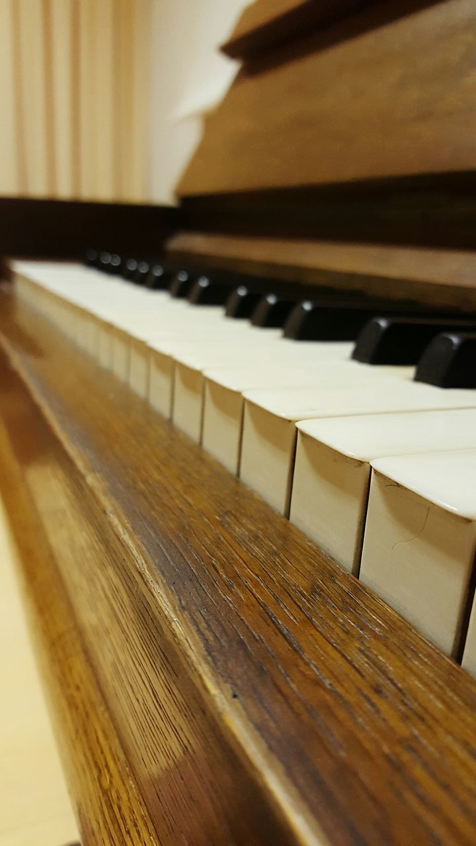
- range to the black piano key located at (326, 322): 30.8 cm.
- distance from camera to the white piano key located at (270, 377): 24.6 cm.
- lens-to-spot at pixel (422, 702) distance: 16.9 cm.
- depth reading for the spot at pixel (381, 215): 37.3 cm.
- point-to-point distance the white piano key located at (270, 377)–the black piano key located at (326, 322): 6.9 cm.
